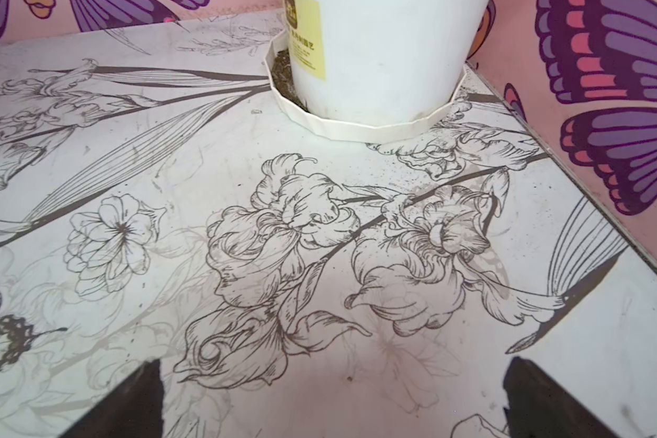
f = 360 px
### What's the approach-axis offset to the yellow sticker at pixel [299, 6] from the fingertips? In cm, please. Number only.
17.0

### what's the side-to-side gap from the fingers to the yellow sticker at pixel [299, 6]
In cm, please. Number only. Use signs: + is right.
-2.3

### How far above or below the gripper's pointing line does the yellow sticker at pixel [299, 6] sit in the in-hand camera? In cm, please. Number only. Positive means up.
+8.0

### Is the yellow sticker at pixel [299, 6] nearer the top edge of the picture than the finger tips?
yes

